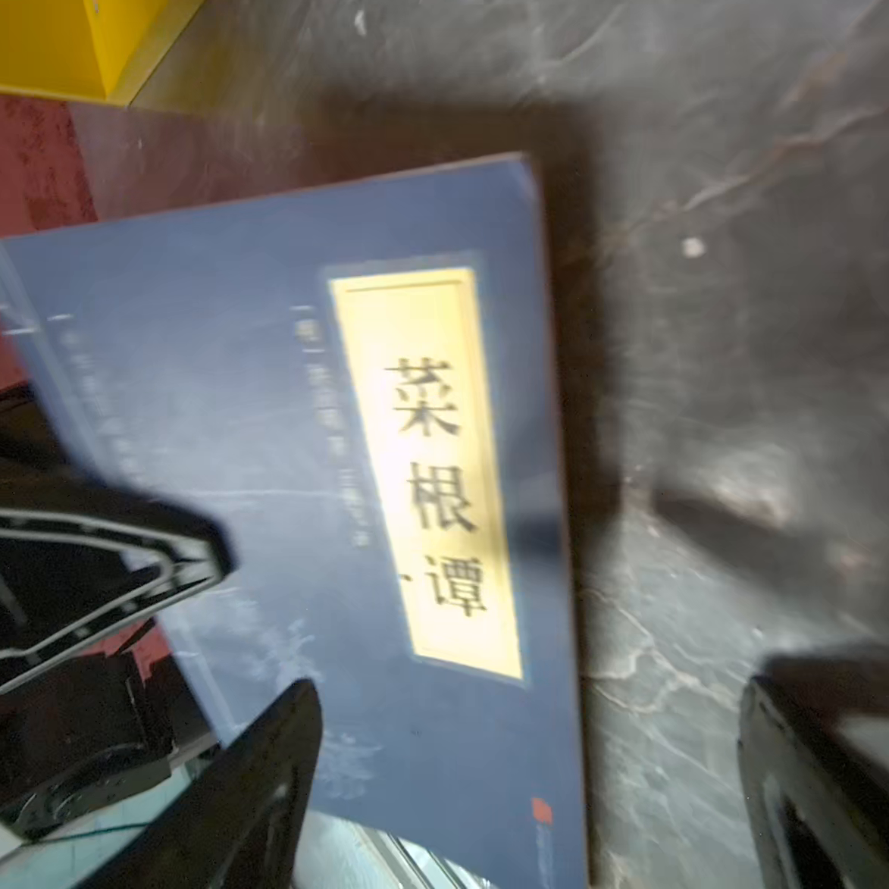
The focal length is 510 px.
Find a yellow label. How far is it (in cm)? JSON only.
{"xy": [407, 315], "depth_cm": 10.0}
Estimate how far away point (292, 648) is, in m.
0.15
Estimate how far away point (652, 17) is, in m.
0.08
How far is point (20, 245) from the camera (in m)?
0.12
